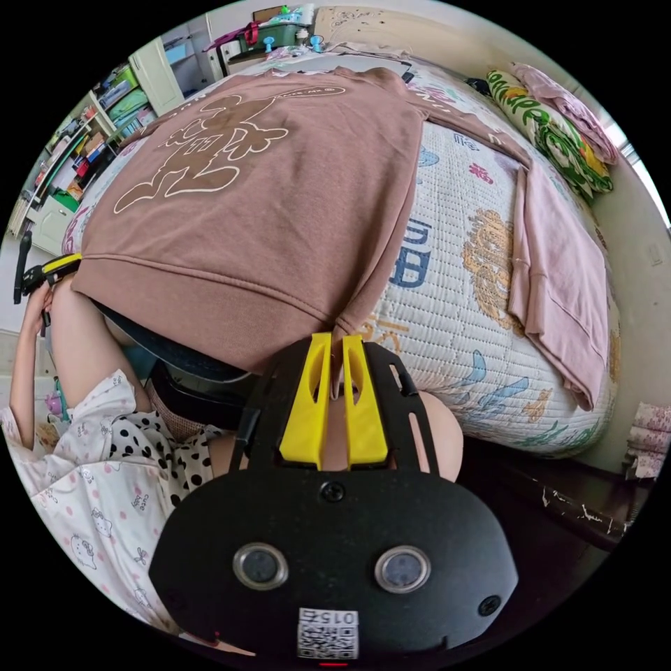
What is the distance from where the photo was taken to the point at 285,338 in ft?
0.690

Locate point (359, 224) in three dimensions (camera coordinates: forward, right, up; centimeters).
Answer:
(22.8, 3.0, 15.2)

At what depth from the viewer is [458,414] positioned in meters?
0.298

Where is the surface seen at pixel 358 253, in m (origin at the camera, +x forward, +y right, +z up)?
(0.225, 0.027, 0.107)

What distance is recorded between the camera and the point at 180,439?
410mm

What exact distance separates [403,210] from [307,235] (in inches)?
5.57

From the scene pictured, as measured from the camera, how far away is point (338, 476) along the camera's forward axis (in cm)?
5.0

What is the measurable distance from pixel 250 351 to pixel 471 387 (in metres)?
0.307

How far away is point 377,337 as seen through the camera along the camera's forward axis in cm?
24.9

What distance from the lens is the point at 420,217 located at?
0.251m

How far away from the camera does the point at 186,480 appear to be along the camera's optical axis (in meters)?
0.235

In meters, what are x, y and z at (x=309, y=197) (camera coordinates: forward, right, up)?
(0.218, -0.034, 0.189)

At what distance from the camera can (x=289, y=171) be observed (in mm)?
220

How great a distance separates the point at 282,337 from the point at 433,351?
0.629 ft

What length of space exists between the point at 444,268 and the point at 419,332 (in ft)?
0.330

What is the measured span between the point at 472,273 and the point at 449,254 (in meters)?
0.046

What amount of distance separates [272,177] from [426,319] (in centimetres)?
29.6

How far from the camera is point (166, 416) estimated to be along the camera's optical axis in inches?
16.44
